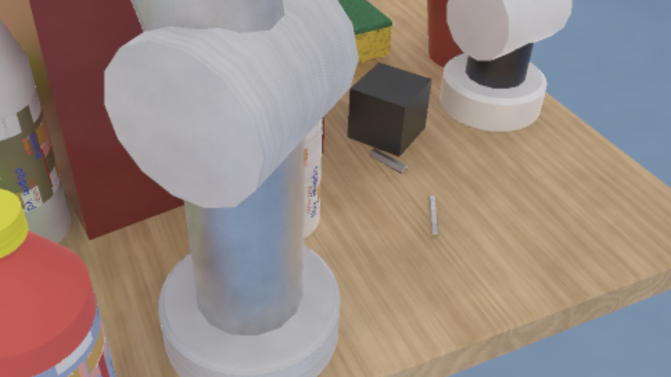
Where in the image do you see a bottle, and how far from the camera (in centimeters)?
(28, 347), 28.7 centimeters

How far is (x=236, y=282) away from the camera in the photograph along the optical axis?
36.8 cm

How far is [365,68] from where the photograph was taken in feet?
2.25

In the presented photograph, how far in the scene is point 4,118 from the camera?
410 millimetres

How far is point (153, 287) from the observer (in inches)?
18.30

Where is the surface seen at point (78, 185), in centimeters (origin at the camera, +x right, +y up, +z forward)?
(-17.4, 0.2, 46.2)

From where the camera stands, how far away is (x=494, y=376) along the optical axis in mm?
1401

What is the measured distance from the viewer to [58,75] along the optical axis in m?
0.41

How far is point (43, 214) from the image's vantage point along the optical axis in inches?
18.43

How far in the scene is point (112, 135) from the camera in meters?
0.45
